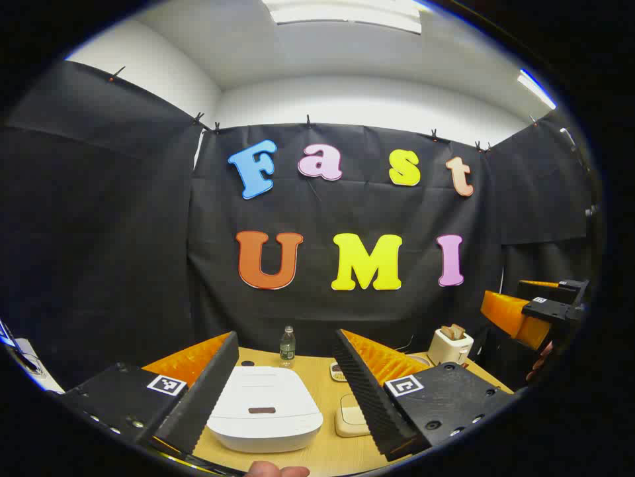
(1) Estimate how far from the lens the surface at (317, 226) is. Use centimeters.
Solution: 94.9 centimeters
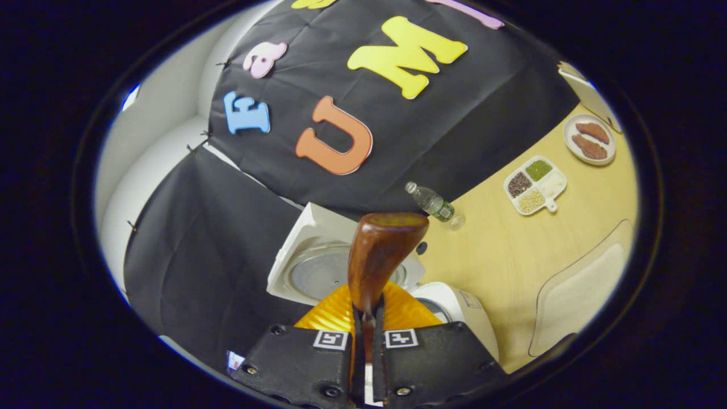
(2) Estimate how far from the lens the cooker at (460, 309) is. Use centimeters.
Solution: 19.3 centimeters
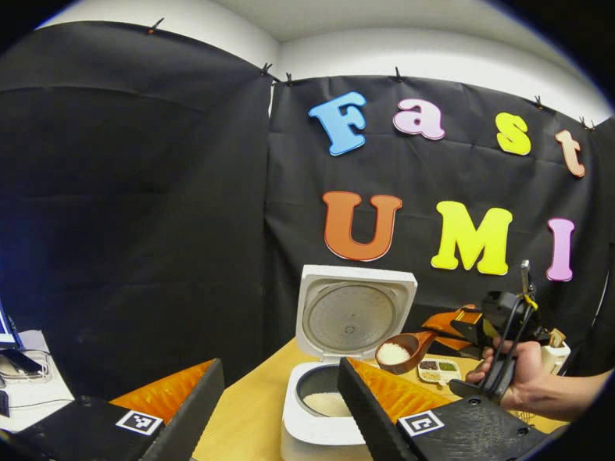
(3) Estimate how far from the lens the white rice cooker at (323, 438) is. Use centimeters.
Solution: 20.2 centimeters
